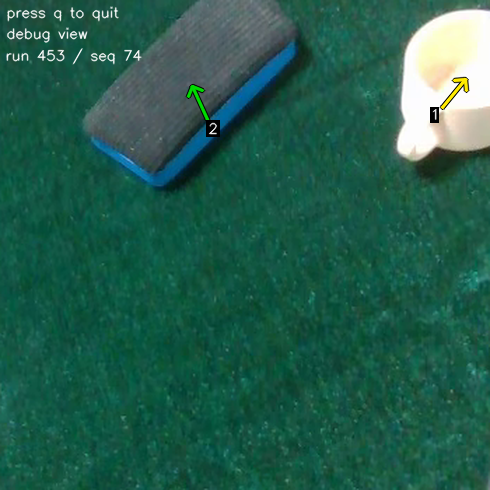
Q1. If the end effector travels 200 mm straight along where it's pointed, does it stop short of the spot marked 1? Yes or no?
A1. Yes

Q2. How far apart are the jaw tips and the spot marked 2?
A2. 309 mm

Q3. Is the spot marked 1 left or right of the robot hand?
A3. Right

